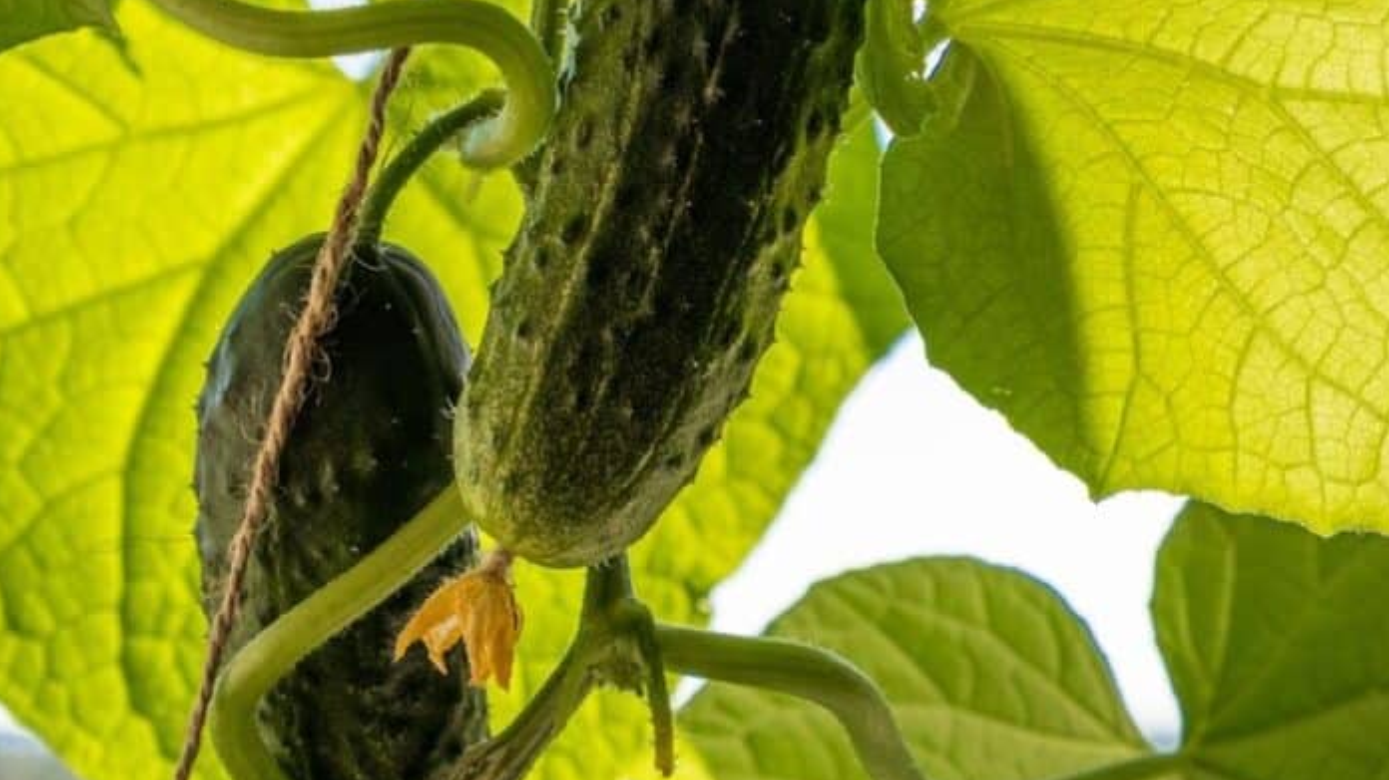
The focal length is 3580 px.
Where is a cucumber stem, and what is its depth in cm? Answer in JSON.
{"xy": [887, 737], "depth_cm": 45.9}
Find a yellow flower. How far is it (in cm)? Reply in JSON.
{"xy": [471, 623], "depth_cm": 40.9}
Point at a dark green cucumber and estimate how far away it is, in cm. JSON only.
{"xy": [675, 132], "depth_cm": 41.2}
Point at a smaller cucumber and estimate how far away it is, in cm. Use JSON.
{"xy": [326, 531], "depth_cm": 44.3}
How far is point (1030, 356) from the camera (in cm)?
48.1
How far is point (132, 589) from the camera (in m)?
0.570
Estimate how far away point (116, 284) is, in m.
0.572
